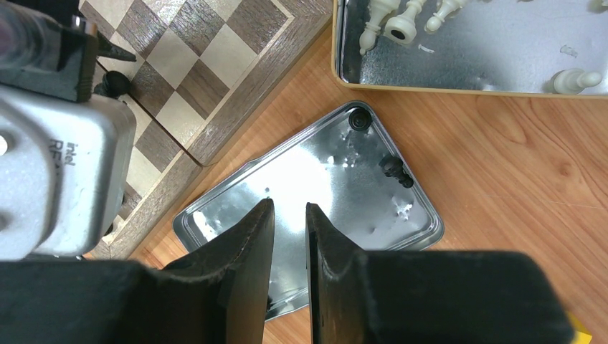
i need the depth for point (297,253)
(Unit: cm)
25.6 cm
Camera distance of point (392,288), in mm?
32 mm
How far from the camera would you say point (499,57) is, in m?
0.193 m
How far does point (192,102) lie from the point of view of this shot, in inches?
8.6 in
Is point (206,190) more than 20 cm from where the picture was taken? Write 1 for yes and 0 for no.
1
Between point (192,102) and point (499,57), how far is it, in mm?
206 mm
